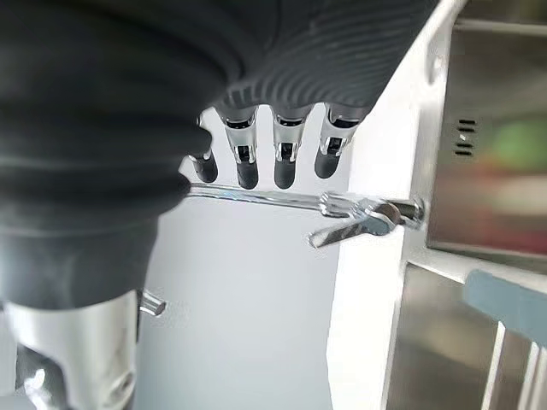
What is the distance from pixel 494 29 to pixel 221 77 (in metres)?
0.484

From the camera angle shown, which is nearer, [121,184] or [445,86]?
[121,184]

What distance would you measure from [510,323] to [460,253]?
175mm

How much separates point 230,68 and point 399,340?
0.496 metres

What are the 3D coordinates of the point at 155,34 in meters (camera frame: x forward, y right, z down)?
(0.048, -0.019, -0.033)

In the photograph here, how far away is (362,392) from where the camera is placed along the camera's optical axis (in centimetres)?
56.5

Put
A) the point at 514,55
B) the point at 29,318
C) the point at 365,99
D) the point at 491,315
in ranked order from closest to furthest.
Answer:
the point at 29,318
the point at 365,99
the point at 491,315
the point at 514,55

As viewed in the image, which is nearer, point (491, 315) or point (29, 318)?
point (29, 318)

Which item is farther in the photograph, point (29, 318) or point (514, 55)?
point (514, 55)

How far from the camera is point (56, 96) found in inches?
1.67

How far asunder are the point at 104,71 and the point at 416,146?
518mm

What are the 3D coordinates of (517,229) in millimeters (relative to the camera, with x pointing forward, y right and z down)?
(378, 360, 15)

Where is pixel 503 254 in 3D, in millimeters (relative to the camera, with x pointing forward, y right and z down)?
(348, 314, 46)

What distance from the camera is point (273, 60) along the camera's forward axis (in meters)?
0.073

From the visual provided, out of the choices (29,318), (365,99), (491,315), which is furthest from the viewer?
(491,315)

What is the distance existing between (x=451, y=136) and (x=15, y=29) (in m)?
0.483

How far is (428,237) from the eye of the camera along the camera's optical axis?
1.307 feet

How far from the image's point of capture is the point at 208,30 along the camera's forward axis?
0.055 m

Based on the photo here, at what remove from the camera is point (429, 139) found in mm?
422

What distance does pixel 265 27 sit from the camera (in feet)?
0.202

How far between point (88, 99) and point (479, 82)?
51.2cm

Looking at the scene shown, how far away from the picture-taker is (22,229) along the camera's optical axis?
0.149ft

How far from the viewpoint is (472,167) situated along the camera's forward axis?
1.279 feet
